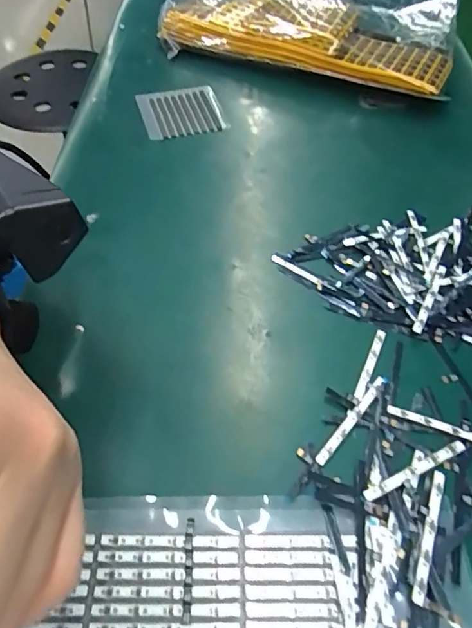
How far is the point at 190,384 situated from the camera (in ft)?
0.898

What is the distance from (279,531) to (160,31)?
48.5cm

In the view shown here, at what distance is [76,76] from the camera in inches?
42.36

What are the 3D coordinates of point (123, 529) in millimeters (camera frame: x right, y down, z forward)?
(-50, 96, 226)

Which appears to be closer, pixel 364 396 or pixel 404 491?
pixel 404 491

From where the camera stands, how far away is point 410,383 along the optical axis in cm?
27.3

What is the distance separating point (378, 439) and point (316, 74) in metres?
0.345

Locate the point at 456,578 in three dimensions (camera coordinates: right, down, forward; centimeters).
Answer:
(9.3, 11.1, 21.7)

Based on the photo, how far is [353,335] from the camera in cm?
29.0

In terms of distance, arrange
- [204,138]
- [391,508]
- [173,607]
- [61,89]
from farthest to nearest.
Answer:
1. [61,89]
2. [204,138]
3. [391,508]
4. [173,607]

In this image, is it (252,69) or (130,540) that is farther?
(252,69)

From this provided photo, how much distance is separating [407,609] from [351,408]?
3.50 inches

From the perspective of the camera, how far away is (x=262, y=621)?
207 mm

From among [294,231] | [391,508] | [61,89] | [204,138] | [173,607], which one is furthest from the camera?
[61,89]

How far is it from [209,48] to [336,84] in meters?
0.132

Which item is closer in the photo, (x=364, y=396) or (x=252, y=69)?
(x=364, y=396)

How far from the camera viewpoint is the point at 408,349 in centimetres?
28.8

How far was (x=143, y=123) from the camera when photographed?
42.4 cm

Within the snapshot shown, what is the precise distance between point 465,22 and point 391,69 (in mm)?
718

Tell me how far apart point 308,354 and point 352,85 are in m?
0.282

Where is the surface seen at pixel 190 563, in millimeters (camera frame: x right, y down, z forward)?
(-19, 106, 217)

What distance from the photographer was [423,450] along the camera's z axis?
250 millimetres

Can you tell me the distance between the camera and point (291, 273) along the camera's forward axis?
1.048 feet
